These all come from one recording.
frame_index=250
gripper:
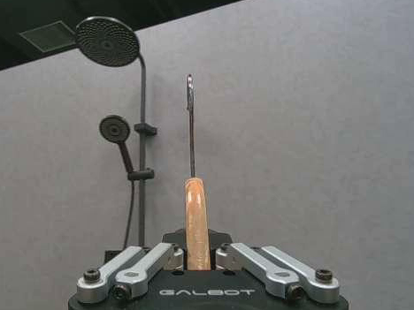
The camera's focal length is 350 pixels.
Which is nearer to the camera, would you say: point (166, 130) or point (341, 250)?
point (341, 250)
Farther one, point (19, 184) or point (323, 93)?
point (19, 184)
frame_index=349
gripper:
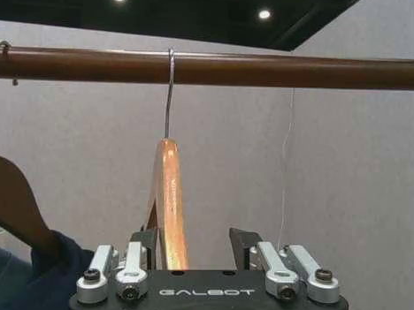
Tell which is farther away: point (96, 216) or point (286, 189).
point (286, 189)
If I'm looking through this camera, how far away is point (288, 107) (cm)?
107 centimetres
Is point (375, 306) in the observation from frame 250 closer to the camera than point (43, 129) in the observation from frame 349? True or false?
false
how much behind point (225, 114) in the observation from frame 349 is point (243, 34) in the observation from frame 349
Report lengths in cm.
211 centimetres
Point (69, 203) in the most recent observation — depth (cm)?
89 centimetres
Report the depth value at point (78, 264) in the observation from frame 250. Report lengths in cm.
141 centimetres
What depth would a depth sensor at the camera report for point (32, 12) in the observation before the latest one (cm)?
381 centimetres
